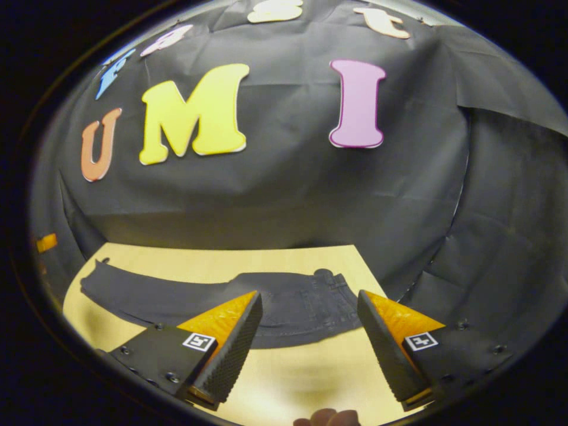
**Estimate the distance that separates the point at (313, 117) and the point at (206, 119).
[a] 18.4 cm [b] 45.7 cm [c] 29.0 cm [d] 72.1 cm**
c

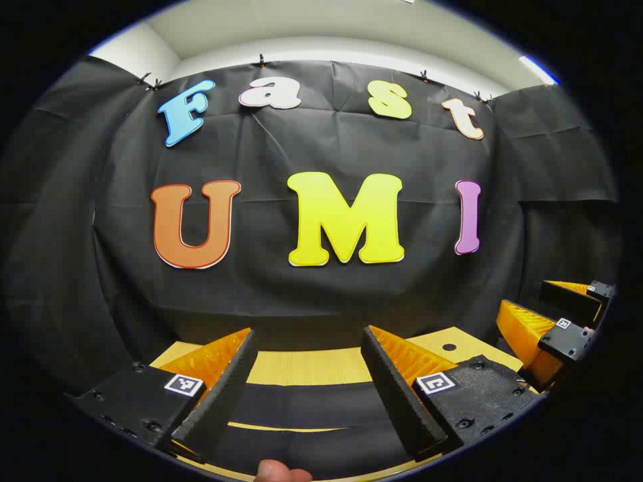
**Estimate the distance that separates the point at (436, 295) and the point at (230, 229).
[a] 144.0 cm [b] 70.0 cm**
b

